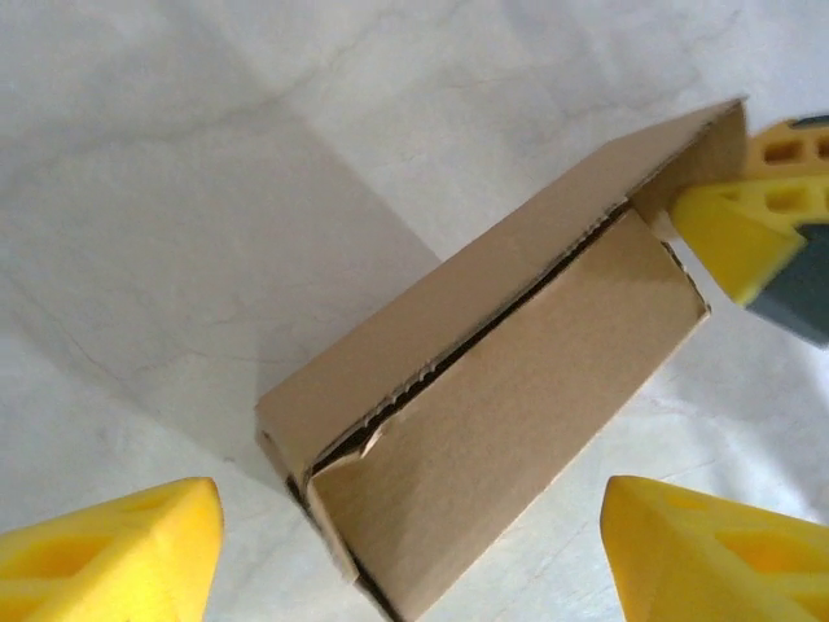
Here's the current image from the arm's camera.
How much approach distance remains between the fingertips and the box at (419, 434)? Give it in metres. Round it. Leave out the unit.
0.04
